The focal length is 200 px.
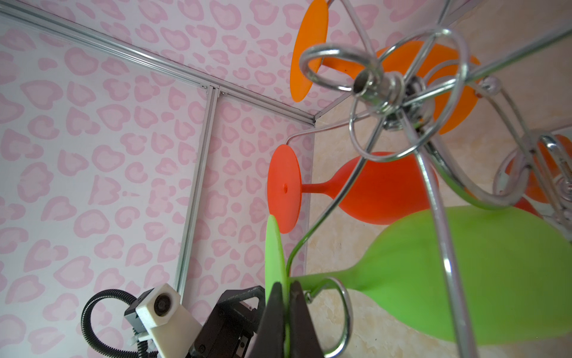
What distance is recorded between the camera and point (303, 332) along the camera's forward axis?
6.5 cm

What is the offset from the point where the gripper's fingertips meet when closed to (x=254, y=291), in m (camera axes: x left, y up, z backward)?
(0.033, -0.070, -0.137)

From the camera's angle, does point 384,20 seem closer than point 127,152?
Yes

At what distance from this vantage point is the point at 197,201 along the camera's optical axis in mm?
624

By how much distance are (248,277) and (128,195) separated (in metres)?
0.441

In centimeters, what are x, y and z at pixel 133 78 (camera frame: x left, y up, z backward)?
(45.5, 28.9, -60.3)

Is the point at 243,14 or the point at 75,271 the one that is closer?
the point at 243,14

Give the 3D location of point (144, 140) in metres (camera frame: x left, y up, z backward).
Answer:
(0.420, 0.113, -0.601)

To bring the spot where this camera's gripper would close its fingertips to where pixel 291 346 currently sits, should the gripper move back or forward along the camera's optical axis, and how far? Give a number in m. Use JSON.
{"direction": "back", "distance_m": 0.031}

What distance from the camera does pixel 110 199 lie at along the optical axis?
1.814 ft

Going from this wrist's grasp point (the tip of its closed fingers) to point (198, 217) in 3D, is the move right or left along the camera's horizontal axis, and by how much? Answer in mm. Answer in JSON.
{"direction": "left", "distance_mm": 276}

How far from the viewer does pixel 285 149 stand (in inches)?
7.03

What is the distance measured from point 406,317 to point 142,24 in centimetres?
74.7

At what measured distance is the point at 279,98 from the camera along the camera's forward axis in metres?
0.752

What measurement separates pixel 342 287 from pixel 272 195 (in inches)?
4.36

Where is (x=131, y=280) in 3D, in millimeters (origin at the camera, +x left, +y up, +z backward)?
(423, -261, -553)

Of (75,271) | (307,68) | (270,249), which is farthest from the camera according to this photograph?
(75,271)

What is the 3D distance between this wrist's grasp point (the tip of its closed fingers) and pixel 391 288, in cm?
6.5

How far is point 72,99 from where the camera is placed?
0.540m

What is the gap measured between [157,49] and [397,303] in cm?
77.8

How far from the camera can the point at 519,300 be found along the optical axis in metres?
0.096

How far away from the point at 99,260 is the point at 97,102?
40.5cm

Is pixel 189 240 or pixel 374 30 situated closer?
pixel 374 30

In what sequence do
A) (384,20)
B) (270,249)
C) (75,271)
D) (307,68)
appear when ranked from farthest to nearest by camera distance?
(75,271)
(384,20)
(270,249)
(307,68)

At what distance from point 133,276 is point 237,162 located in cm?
43.2

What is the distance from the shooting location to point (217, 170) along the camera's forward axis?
2.249ft

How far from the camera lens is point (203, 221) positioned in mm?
650
